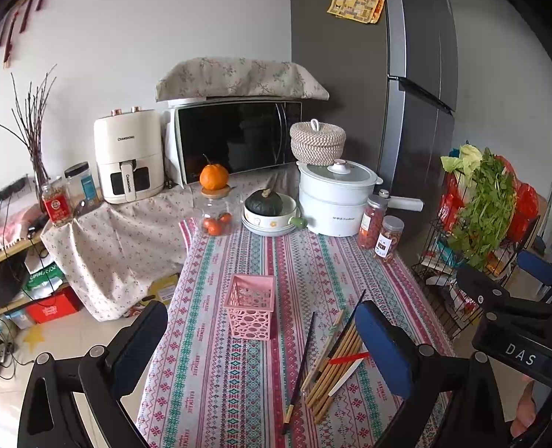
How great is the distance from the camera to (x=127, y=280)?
0.641 meters

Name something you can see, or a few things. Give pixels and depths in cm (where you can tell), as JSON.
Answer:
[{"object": "white wall", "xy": [129, 44]}, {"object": "pink basket", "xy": [251, 306]}, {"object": "cream air fryer", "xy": [127, 159], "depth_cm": 57.1}]

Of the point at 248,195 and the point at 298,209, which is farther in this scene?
the point at 248,195

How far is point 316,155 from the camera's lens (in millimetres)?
635

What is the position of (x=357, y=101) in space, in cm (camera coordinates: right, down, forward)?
(32.9, -49.0, 76.4)

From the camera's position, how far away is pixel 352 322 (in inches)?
16.19

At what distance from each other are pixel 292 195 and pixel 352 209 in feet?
1.429

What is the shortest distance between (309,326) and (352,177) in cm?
42.1

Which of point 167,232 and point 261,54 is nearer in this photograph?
point 167,232

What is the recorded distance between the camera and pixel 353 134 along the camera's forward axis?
0.842 meters

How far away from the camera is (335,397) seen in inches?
10.97

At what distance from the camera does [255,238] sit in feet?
2.151

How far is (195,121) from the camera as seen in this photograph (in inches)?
23.66

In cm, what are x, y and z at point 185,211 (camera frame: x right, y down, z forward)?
(-32.0, -4.9, 76.0)

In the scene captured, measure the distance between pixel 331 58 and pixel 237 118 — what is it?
53.6 centimetres

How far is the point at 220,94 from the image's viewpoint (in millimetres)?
581

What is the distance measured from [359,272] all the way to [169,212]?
2.076 ft

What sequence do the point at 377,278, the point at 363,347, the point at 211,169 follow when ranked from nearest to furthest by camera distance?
1. the point at 363,347
2. the point at 377,278
3. the point at 211,169
